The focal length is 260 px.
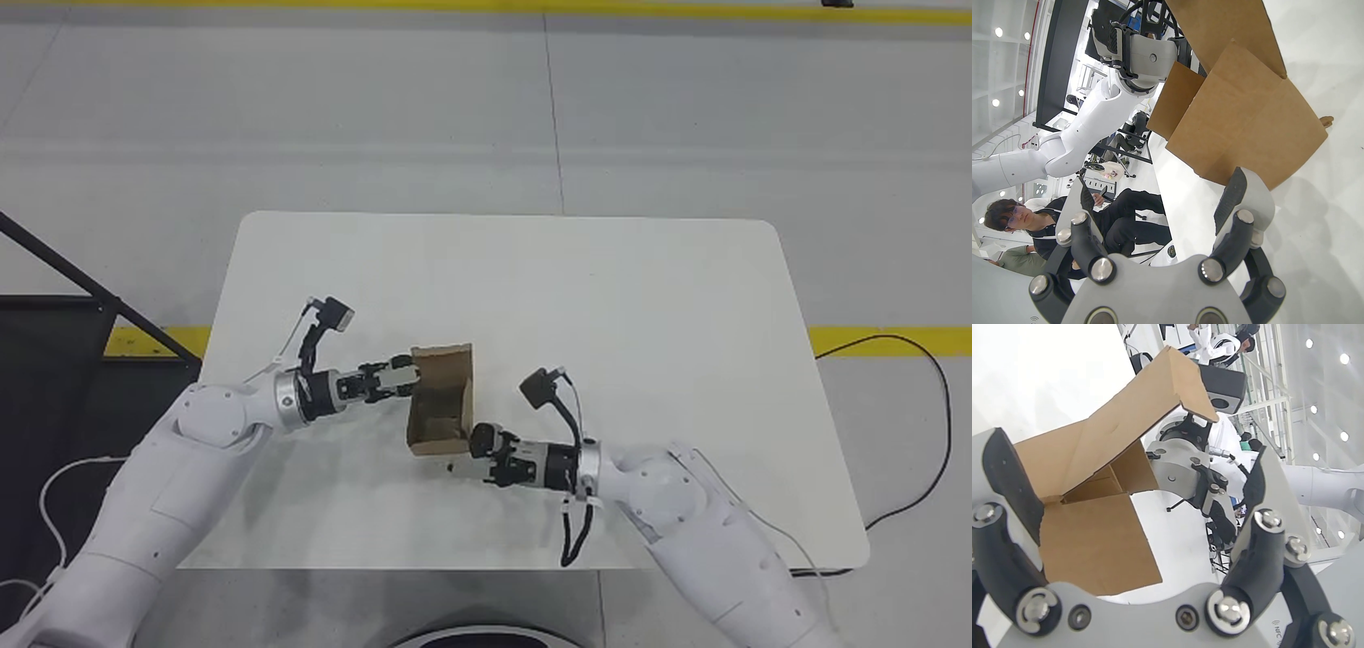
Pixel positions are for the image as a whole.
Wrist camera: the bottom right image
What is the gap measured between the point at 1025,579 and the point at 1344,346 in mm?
6775

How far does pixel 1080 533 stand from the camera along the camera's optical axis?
159 mm

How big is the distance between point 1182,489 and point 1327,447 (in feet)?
24.41

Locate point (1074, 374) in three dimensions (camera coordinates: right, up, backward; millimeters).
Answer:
(-133, 158, -332)

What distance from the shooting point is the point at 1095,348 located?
1.411ft

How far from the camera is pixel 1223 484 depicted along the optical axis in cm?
27.1

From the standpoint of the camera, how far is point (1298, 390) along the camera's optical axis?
613.7cm

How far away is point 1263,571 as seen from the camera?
0.07m

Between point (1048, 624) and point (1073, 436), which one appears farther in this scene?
point (1073, 436)

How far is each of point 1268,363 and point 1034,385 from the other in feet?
22.48

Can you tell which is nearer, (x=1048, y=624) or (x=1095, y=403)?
(x=1048, y=624)

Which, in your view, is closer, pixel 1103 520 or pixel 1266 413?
pixel 1103 520

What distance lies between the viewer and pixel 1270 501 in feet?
0.33

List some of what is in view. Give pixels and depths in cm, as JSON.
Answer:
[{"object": "carton", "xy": [1095, 539], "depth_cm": 16.2}]

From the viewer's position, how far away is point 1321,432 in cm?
641.7

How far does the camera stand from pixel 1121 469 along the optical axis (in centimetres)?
20.5

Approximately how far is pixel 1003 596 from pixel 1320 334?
702.8 centimetres

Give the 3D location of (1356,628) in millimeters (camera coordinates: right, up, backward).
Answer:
(257, -195, -394)
